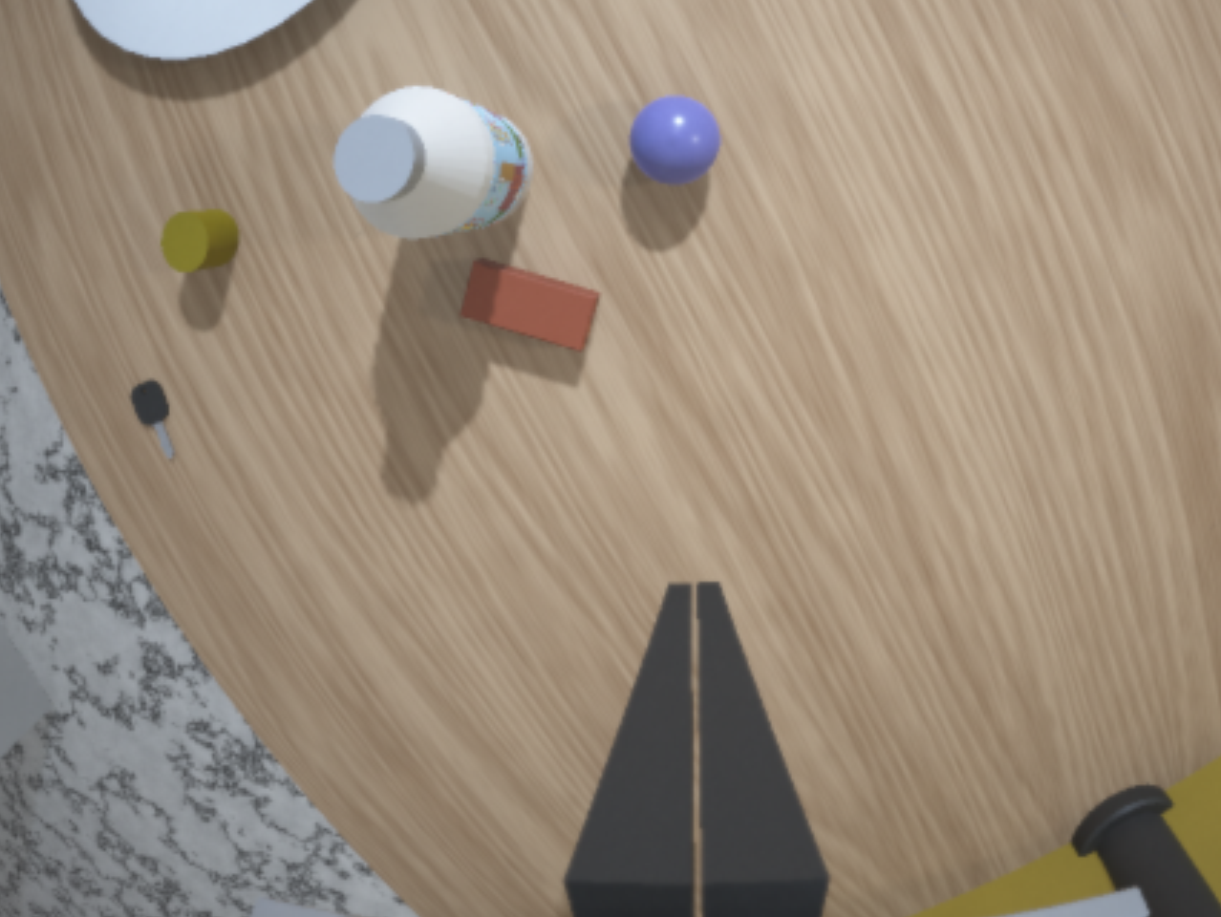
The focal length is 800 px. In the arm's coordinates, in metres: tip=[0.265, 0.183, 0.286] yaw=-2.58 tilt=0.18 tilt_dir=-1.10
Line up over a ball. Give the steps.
Ball: pixel (674, 138)
Spot straight below the gripper: (685, 364)
Offset right in the picture ~ -0.005 m
Offset up in the picture ~ 0.111 m
Picture right, in the arm's axes = (cos(yaw), sin(yaw)) = (cos(-2.58), sin(-2.58)) = (-0.846, -0.533)
Picture up, in the arm's axes = (-sin(yaw), cos(yaw)) = (0.533, -0.846)
Move = offset right * picture right + offset up * picture up = -0.005 * (-0.846, -0.533) + 0.111 * (0.533, -0.846) = (0.063, -0.091) m
Target = tip + move = (0.265, 0.183) + (0.063, -0.091) = (0.328, 0.092) m
Distance to move = sqrt(0.063**2 + (-0.091)**2) = 0.111 m
Lined up to begin with (within 0.02 m)? 0.111 >= 0.02, so no
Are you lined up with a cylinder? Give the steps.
Cylinder: pixel (199, 239)
Spot straight below the gripper: (685, 364)
Offset right in the picture ~ -0.254 m
Offset up in the picture ~ 0.075 m
Picture right, in the arm's axes = (cos(yaw), sin(yaw)) = (cos(-2.58), sin(-2.58)) = (-0.846, -0.533)
Picture up, in the arm's axes = (-sin(yaw), cos(yaw)) = (0.533, -0.846)
Move = offset right * picture right + offset up * picture up = -0.254 * (-0.846, -0.533) + 0.075 * (0.533, -0.846) = (0.255, 0.072) m
Target = tip + move = (0.265, 0.183) + (0.255, 0.072) = (0.520, 0.255) m
Distance to move = sqrt(0.255**2 + 0.072**2) = 0.265 m
Lined up (within 0.02 m)? 0.265 >= 0.02, so no
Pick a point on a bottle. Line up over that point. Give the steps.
Bottle: pixel (431, 164)
Spot straight below the gripper: (685, 364)
Offset right in the picture ~ -0.091 m
Offset up in the picture ~ 0.099 m
Picture right, in the arm's axes = (cos(yaw), sin(yaw)) = (cos(-2.58), sin(-2.58)) = (-0.846, -0.533)
Picture up, in the arm's axes = (-sin(yaw), cos(yaw)) = (0.533, -0.846)
Move = offset right * picture right + offset up * picture up = -0.091 * (-0.846, -0.533) + 0.099 * (0.533, -0.846) = (0.130, -0.035) m
Target = tip + move = (0.265, 0.183) + (0.130, -0.035) = (0.395, 0.148) m
Distance to move = sqrt(0.130**2 + (-0.035)**2) = 0.135 m
Lined up to begin with (within 0.02 m)? 0.135 >= 0.02, so no
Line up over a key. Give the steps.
Key: pixel (153, 411)
Spot straight below the gripper: (685, 364)
Offset right in the picture ~ -0.323 m
Offset up in the picture ~ -0.026 m
Picture right, in the arm's axes = (cos(yaw), sin(yaw)) = (cos(-2.58), sin(-2.58)) = (-0.846, -0.533)
Picture up, in the arm's axes = (-sin(yaw), cos(yaw)) = (0.533, -0.846)
Move = offset right * picture right + offset up * picture up = -0.323 * (-0.846, -0.533) + (-0.026) * (0.533, -0.846) = (0.259, 0.194) m
Target = tip + move = (0.265, 0.183) + (0.259, 0.194) = (0.524, 0.377) m
Distance to move = sqrt(0.259**2 + 0.194**2) = 0.324 m
Lined up to begin with (within 0.02 m)? 0.324 >= 0.02, so no
